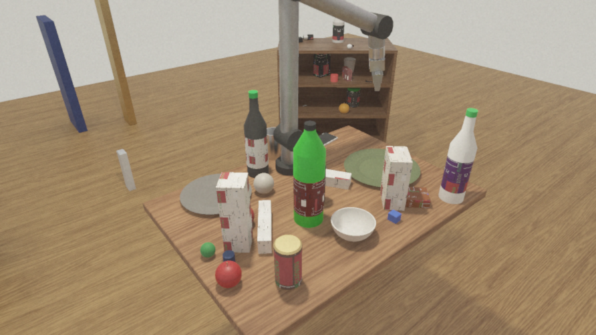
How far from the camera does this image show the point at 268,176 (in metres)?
1.248

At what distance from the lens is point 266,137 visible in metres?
1.299

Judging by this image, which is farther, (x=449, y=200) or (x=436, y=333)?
(x=436, y=333)

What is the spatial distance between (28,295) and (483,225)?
8.483 ft

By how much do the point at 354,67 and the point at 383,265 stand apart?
5.590 feet

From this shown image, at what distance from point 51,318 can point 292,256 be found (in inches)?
63.55

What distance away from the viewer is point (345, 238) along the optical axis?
1.052m

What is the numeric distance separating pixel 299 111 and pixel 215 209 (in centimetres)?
137.6

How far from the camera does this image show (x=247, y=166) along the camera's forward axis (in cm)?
134.8

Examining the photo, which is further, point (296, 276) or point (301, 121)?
point (301, 121)

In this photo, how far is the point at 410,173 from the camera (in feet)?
3.693

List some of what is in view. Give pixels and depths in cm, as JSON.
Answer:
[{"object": "box", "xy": [235, 211], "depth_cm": 97.0}, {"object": "bottle", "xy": [255, 138], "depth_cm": 127.3}, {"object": "ball", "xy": [263, 183], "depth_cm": 123.3}]

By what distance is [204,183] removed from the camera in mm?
1309

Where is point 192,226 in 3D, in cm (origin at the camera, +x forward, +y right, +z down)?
(113.4, -30.6, 17.1)

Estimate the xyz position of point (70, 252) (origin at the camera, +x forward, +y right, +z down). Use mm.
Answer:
(2245, -1310, 488)

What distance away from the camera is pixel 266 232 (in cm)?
104.2

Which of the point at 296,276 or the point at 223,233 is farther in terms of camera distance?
the point at 223,233

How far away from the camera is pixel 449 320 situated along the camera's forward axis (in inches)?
72.79
